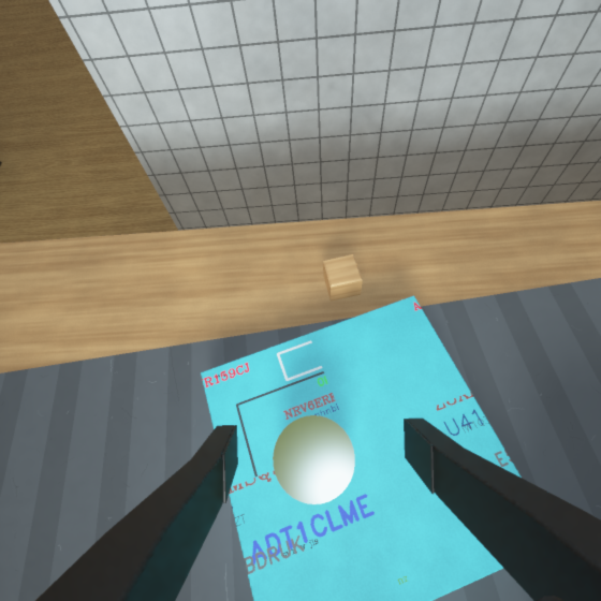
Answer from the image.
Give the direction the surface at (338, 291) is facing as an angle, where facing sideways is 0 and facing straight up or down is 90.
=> About 0 degrees
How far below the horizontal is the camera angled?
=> About 61 degrees
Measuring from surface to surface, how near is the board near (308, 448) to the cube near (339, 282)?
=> About 2.2 cm
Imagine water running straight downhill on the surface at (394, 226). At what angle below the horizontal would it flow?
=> About 0 degrees
